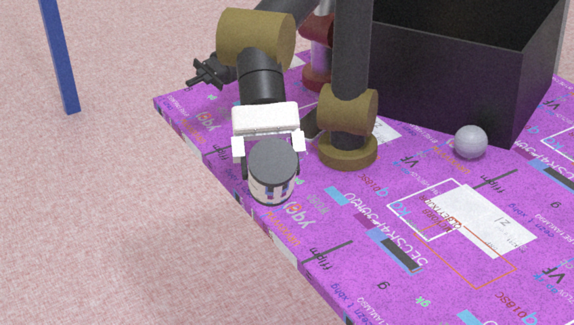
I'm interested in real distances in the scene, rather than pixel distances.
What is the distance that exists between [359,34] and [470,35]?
49.4 centimetres

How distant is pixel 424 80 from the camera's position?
1632 mm

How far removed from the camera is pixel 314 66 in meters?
1.828

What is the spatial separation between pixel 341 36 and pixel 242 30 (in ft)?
1.055

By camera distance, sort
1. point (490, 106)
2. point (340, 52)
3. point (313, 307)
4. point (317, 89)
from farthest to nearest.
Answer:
point (313, 307) > point (317, 89) > point (490, 106) > point (340, 52)

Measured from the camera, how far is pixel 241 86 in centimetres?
119.5

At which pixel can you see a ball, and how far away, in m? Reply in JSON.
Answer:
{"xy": [470, 141], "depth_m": 1.553}

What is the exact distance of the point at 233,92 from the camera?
72.95 inches

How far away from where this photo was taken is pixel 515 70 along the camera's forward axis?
4.963 ft

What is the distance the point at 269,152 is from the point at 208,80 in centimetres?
50.9

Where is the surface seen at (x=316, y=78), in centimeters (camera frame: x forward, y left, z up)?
(181.8, -6.8, 19.2)

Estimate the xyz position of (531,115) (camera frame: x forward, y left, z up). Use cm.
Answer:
(171.6, -53.1, 10.2)

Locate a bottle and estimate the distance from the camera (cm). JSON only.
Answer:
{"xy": [272, 171], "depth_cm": 108.5}

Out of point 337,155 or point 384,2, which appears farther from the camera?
point 384,2

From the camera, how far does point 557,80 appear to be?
6.014ft

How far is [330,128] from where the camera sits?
155.1cm

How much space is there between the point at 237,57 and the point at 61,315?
4.991 feet

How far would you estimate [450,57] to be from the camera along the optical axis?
1.572m

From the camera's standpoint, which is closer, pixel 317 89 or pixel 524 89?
pixel 524 89
